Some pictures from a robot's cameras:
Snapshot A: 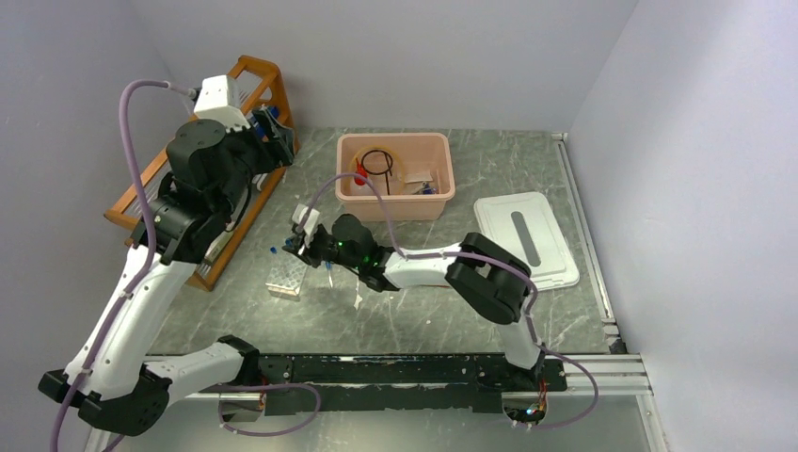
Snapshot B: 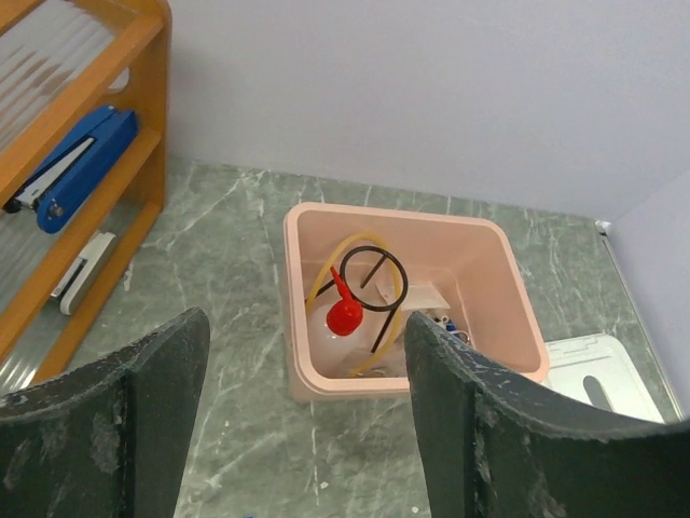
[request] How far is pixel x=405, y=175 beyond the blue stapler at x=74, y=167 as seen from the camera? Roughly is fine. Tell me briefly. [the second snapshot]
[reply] Behind the blue stapler at x=74, y=167, at a greater camera distance, sits pixel x=405, y=175, by 37 cm.
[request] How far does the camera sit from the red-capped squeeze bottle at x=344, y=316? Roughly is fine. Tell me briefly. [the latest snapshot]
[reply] Along the camera's viewing axis, the red-capped squeeze bottle at x=344, y=316 is 47 cm out.
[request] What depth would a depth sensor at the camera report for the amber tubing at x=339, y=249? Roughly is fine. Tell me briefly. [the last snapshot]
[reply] The amber tubing at x=339, y=249 lies at roughly 52 cm from the camera.
